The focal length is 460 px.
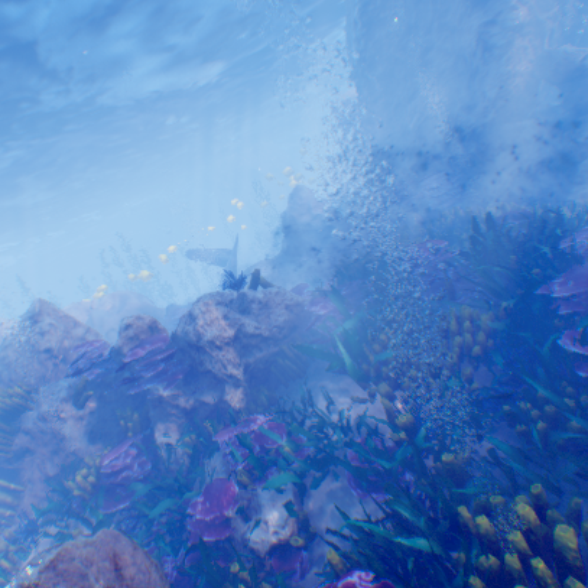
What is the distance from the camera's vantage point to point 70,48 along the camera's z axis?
1475cm

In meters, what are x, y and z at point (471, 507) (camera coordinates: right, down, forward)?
(2.00, 2.44, 6.09)

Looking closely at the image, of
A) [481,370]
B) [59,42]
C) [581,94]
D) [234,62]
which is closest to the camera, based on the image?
[481,370]

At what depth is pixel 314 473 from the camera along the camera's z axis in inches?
300

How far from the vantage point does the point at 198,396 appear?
9.21 meters

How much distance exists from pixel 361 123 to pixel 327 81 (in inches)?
738

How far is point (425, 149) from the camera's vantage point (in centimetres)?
1961

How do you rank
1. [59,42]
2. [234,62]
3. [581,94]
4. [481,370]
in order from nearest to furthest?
1. [481,370]
2. [59,42]
3. [581,94]
4. [234,62]

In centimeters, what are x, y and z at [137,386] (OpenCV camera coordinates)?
(-314, 180, 907)

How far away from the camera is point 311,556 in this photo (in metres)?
6.74

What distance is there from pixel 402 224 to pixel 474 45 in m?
6.29

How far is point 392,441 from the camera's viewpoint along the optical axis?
7.58m

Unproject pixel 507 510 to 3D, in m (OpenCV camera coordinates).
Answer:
(2.18, 2.23, 5.55)

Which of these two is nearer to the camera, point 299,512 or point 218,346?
point 299,512

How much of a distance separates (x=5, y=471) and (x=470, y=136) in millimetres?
17014

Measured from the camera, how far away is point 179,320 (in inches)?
374

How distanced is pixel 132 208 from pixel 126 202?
688 cm

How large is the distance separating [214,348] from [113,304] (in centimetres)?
1329

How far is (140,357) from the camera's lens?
29.8ft

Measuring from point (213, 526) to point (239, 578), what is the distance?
81cm

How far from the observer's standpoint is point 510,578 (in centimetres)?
485

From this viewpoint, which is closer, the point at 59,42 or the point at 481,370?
the point at 481,370

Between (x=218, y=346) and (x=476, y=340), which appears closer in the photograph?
(x=476, y=340)
